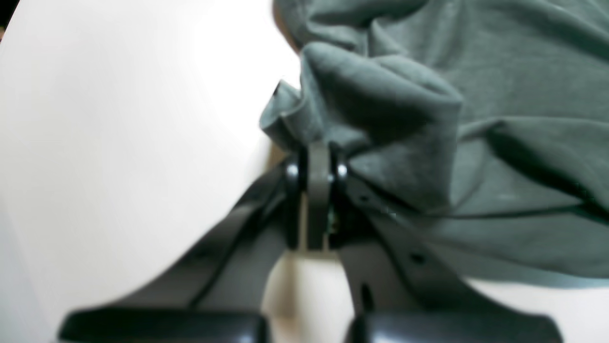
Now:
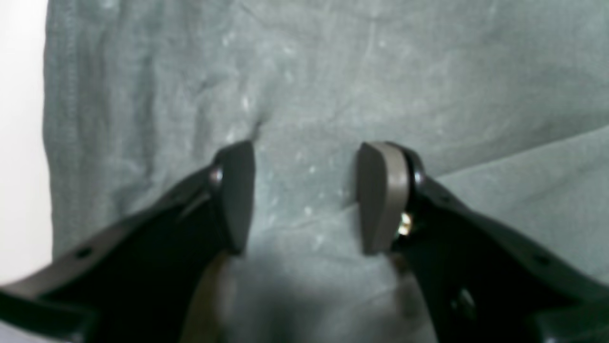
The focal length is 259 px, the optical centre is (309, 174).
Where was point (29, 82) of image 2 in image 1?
[170, 148]
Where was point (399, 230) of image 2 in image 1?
moved
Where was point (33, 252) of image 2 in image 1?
[135, 266]
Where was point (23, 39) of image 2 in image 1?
[173, 124]
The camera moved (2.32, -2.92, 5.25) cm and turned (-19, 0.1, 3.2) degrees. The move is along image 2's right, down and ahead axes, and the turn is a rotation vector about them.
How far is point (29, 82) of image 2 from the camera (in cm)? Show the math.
In image 1: (170, 148)
Lens distortion: too large to triangulate
Depth by eye ≈ 10.9 cm
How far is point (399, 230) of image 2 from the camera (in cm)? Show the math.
In image 1: it moved, so can't triangulate
Depth by eye ≈ 8.8 cm
